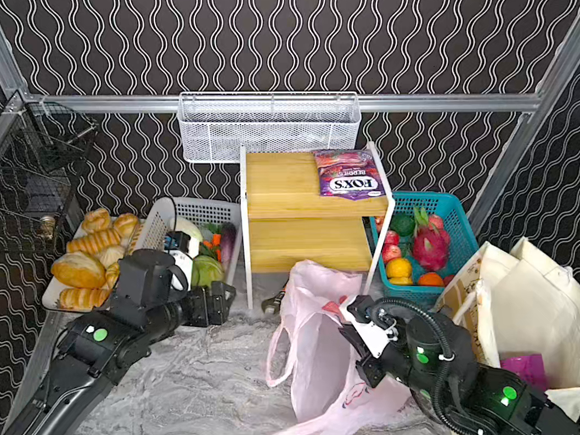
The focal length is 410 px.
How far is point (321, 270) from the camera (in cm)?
85.6
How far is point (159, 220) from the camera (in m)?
1.14
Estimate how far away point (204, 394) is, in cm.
90.9
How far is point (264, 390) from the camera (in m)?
0.91
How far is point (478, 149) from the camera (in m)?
1.07
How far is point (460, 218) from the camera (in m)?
1.11
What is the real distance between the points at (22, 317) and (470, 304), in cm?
97.6
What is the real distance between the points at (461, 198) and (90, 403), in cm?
111.9
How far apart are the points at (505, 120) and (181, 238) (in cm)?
88.1
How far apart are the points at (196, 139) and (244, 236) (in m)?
0.24
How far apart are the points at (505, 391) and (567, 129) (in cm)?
71.6
